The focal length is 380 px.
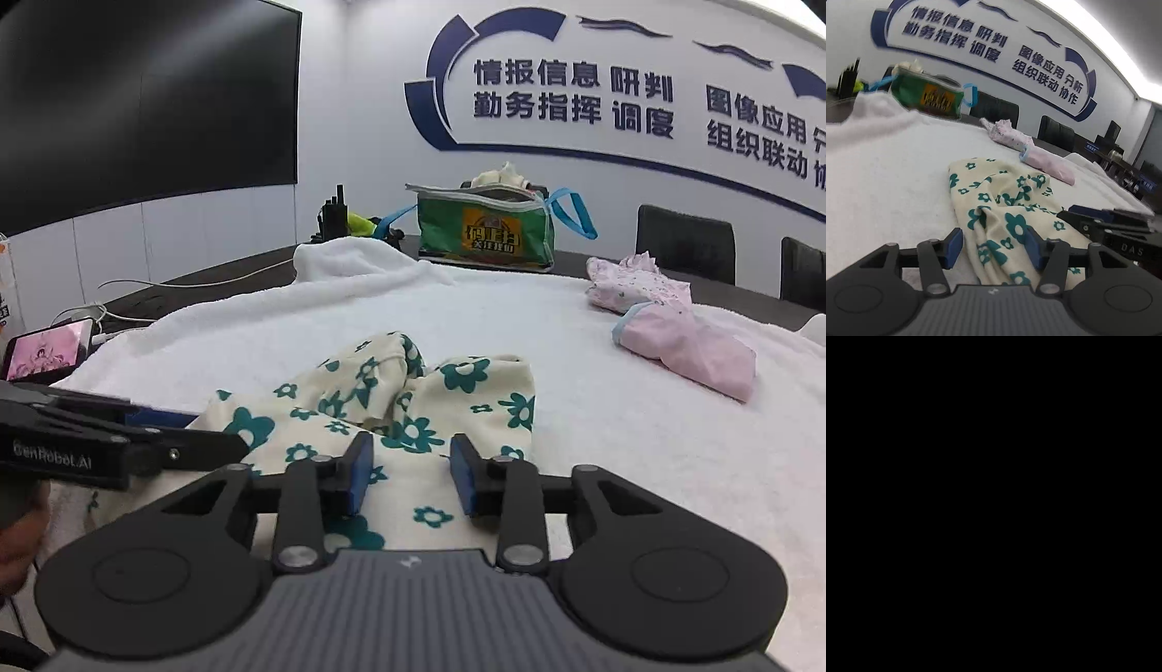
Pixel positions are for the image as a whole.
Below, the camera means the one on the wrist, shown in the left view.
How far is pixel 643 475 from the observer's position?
7.74 inches

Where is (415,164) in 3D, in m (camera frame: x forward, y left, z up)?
(2.672, -0.017, 1.419)

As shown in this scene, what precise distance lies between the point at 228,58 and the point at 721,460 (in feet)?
8.865

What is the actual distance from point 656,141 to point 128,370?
2818 mm

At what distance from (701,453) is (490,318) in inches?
11.19

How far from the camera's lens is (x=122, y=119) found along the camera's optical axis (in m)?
1.238

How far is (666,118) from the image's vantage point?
5.797 feet

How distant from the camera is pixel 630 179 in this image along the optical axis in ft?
6.766

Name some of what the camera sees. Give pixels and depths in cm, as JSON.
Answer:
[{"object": "flowered cloth", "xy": [413, 414], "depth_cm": 21.6}, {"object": "white towel", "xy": [595, 440], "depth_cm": 23.2}]

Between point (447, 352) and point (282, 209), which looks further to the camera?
point (282, 209)

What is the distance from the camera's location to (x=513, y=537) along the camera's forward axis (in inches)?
2.46

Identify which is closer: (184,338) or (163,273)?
(184,338)

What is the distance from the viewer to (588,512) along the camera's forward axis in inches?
2.79

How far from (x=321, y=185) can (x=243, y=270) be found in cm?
226.0

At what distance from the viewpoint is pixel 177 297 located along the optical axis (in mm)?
556

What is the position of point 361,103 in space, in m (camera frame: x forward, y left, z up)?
(2.636, 0.411, 2.007)

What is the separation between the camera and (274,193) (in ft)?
7.613

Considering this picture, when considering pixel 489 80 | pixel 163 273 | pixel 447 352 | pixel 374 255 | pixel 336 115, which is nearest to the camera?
pixel 447 352
